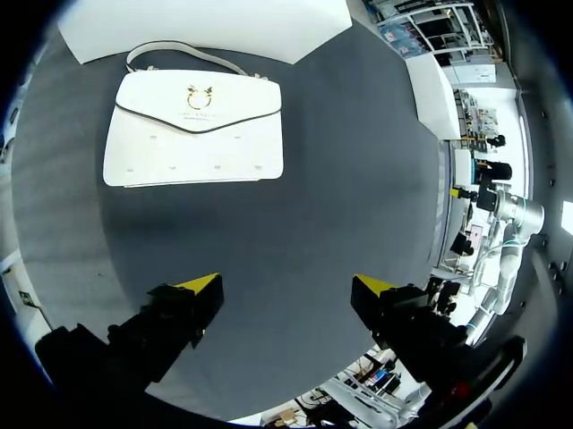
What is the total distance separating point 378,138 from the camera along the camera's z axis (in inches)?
15.79

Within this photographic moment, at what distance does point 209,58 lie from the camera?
18.9 cm

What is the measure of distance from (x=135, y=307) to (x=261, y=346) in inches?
9.98

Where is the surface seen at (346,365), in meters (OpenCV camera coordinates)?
(0.238, 0.609, 0.541)

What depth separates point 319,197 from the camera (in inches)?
12.90

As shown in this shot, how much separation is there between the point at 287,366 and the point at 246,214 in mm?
411

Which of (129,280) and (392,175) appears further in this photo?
(392,175)

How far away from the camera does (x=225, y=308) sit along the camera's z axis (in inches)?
10.48

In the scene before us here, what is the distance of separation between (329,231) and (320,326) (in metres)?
0.242

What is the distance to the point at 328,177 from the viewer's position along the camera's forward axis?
332 millimetres

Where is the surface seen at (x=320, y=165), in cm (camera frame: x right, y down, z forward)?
(6.1, -8.2, 32.0)

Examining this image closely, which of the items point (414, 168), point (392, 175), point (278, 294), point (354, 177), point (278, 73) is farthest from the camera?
point (414, 168)

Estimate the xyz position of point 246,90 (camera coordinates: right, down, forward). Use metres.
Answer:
(-0.045, -0.138, 0.179)

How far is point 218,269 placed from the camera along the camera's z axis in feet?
0.836

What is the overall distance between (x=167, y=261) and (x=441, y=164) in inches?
47.37

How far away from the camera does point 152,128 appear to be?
0.137 metres

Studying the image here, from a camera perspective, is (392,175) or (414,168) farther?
(414,168)

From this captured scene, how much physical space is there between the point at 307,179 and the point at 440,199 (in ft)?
3.052

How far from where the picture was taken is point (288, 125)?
0.277 metres

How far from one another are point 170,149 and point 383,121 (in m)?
0.483

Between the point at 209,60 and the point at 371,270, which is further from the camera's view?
the point at 371,270

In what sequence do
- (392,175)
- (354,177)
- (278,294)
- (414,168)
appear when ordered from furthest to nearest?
(414,168), (392,175), (354,177), (278,294)

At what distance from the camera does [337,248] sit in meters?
0.372
